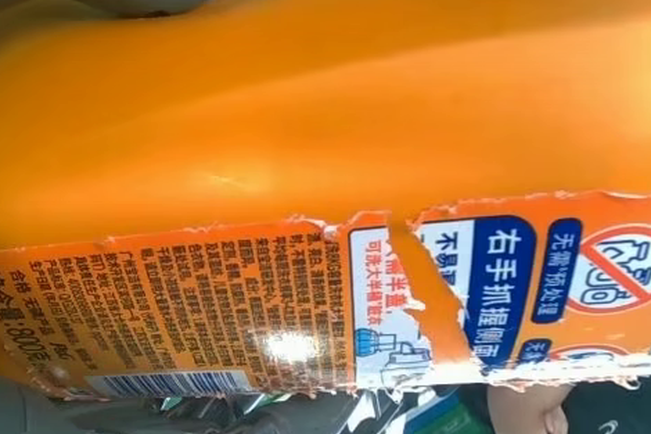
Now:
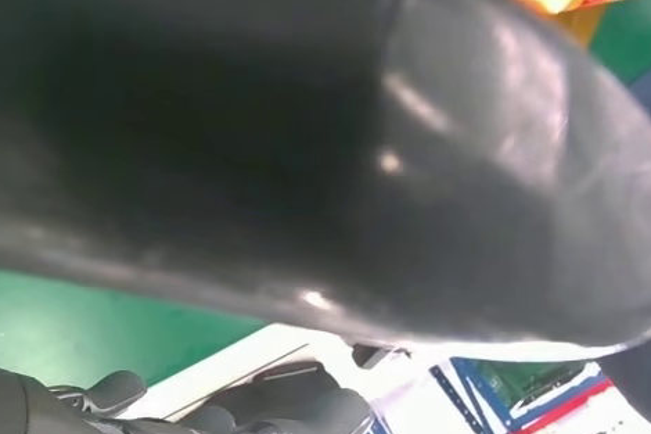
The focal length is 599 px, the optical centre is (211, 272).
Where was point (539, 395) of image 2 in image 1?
out of view
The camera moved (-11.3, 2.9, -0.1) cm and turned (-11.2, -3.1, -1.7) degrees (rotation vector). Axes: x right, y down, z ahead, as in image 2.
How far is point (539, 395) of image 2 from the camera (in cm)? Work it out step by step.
In image 1: out of view, so can't triangulate
Depth by eye: about 283.4 cm
